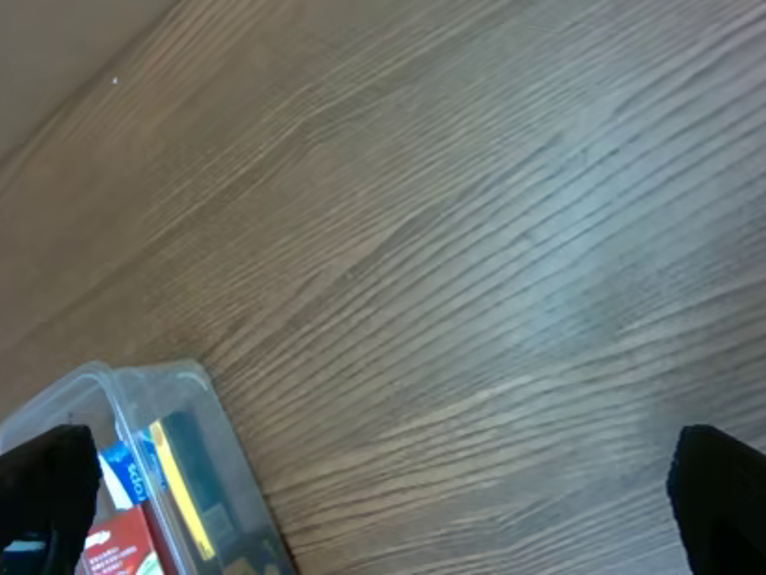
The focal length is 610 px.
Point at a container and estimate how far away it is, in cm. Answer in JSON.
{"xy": [144, 406], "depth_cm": 40.8}
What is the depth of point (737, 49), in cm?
32.2
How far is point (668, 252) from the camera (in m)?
0.336
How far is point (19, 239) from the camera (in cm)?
57.0
